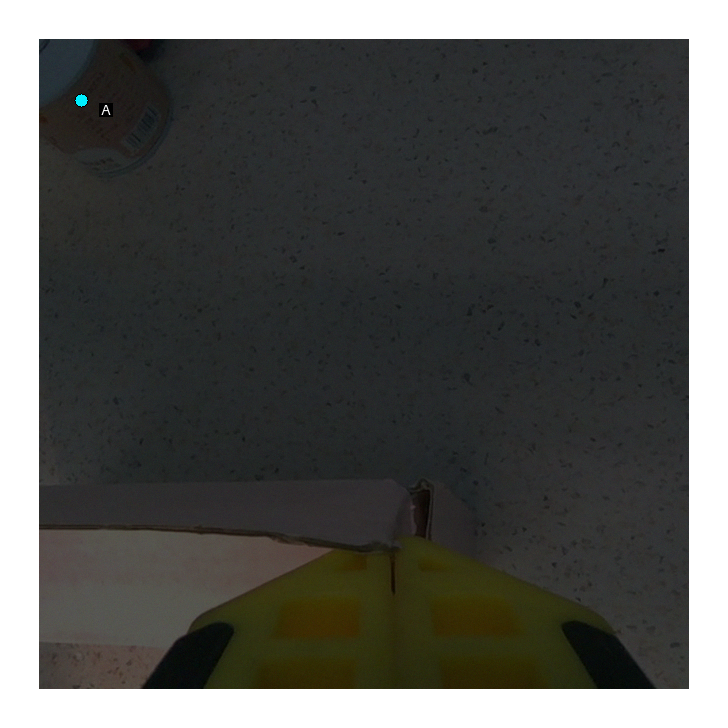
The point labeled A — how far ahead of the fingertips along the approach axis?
23.7 centimetres.

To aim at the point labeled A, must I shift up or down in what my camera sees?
Up.

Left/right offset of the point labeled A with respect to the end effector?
Left: 16.2 centimetres.

